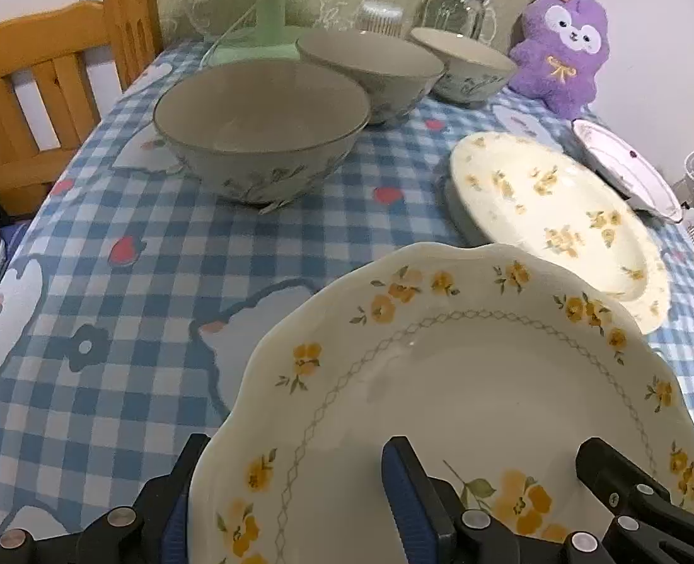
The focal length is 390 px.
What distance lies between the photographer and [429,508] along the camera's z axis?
76 millimetres

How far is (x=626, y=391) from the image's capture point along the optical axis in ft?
0.463

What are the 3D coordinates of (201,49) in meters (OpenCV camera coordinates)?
(-0.182, -0.327, 0.434)

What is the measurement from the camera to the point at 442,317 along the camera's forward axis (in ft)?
0.481

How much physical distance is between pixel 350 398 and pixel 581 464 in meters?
0.103

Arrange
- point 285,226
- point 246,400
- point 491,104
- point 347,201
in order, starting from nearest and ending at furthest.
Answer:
1. point 246,400
2. point 285,226
3. point 347,201
4. point 491,104

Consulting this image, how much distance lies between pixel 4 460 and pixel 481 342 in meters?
0.238

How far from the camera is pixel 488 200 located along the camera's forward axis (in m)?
0.239

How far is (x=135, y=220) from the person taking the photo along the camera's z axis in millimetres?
229

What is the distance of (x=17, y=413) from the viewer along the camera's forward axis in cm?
13.9

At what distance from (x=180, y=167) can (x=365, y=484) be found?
254mm

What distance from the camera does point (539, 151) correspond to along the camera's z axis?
1.025ft

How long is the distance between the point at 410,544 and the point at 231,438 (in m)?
0.053

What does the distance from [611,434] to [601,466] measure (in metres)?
0.032

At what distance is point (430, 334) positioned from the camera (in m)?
0.144

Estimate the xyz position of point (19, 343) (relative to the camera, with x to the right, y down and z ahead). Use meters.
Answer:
(-0.187, 0.028, 0.162)

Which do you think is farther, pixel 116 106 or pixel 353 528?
pixel 116 106

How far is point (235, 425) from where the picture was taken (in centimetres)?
9.3

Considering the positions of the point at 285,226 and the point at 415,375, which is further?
the point at 285,226

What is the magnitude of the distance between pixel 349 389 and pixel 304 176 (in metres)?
0.120

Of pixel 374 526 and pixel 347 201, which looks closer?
pixel 374 526

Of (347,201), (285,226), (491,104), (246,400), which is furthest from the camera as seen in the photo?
(491,104)

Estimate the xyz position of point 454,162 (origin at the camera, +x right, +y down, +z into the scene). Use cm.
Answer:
(7.7, -8.6, 26.0)
